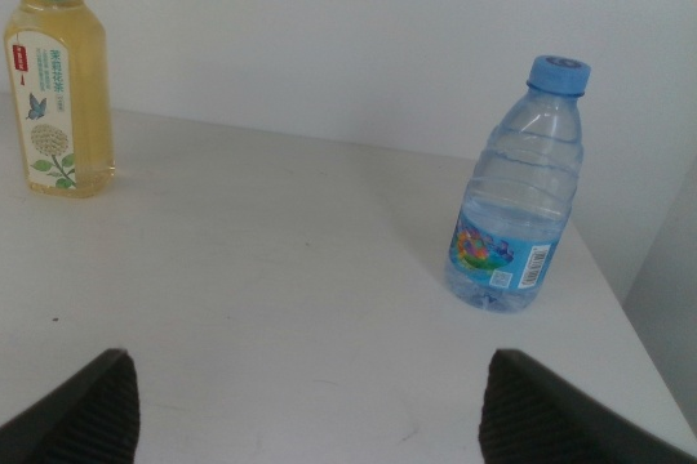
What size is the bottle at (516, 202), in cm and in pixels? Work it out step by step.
Physical size ≈ 16.6 cm
Edge pixels: (475, 306), (574, 61)
Size in the image = √((574 - 475)² + (306 - 61)²) = 264 px
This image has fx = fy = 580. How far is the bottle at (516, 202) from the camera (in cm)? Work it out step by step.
Depth = focal length · physical size / size in the image = 580 · 16.6 / 264 = 36.5 cm
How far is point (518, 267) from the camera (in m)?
0.373
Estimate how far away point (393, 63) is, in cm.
58.7
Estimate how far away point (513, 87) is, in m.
0.582
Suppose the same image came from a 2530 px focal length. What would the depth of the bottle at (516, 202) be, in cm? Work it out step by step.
Depth = focal length · physical size / size in the image = 2530 · 16.6 / 264 = 159.1 cm
